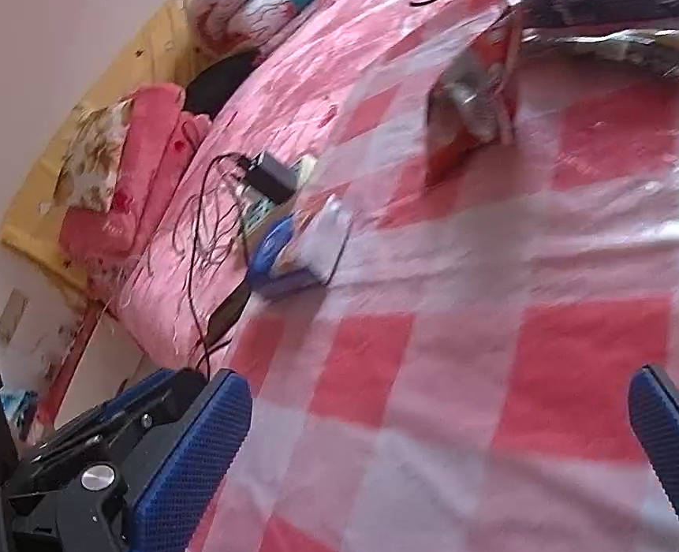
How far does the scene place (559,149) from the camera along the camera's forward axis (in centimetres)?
19.9

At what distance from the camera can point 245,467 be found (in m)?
0.26

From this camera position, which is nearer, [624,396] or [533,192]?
[624,396]

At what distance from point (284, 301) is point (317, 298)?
0.131 feet

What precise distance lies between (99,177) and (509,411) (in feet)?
5.45

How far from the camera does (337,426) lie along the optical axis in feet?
0.72

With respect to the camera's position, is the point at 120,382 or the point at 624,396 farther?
the point at 120,382

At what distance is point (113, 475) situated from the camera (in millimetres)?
76

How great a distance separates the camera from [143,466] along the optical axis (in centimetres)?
8.2

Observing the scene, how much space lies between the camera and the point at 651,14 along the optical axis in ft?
0.61

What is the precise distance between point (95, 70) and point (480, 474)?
7.872ft

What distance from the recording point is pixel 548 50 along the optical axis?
0.22 m

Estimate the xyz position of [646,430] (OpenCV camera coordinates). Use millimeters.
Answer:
(65, 36, 88)

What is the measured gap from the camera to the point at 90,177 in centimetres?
151.7

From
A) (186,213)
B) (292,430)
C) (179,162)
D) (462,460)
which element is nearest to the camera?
(462,460)

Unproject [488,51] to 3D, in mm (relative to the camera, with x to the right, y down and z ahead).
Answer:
(65, -103, 199)

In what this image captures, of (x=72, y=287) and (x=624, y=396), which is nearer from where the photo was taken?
(x=624, y=396)

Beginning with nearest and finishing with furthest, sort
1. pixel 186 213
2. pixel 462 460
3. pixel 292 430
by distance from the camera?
pixel 462 460
pixel 292 430
pixel 186 213

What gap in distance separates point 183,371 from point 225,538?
101mm

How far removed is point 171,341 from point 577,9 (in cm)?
76.8

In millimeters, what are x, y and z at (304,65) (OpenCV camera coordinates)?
(-109, -546, 1196)

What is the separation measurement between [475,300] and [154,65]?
229.1 cm

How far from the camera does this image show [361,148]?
0.37 meters
